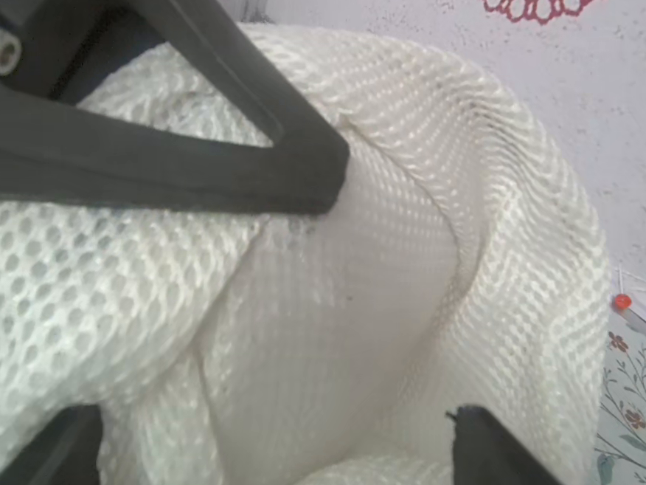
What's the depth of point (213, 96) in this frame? Estimated at 9.3 cm.
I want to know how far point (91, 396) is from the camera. Roughly 8.3 cm.
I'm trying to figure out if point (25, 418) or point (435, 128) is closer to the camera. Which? It's point (25, 418).
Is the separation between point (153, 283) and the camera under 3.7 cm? No.
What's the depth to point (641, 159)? About 54.3 cm.
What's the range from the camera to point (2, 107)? About 7.0 cm.
